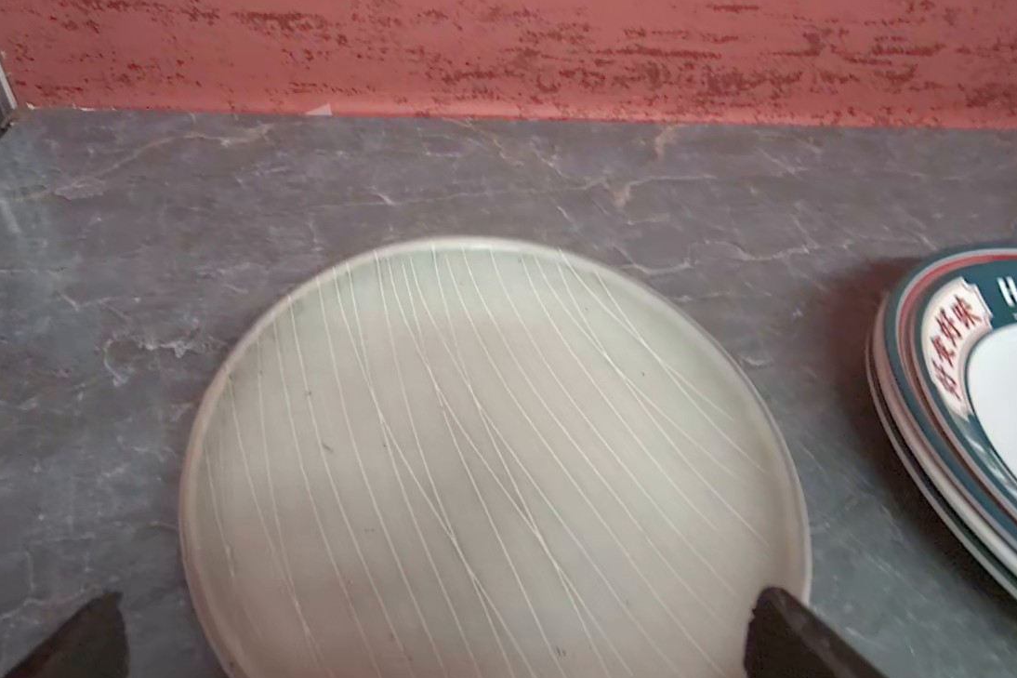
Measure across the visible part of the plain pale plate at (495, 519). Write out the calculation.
Actual size ≈ 19.3 cm
Edge pixels: (182, 533), (807, 533)
Apparent size = 807 − 182 = 625 px
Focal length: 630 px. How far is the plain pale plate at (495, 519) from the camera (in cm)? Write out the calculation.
Depth = focal length × actual size / apparent size = 630 × 19.3 / 625 = 19.5 cm
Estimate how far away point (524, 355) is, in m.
0.269
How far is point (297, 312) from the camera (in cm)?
26.3
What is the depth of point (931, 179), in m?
0.394
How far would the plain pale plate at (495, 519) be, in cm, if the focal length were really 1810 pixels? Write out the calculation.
Depth = focal length × actual size / apparent size = 1810 × 19.3 / 625 = 55.9 cm
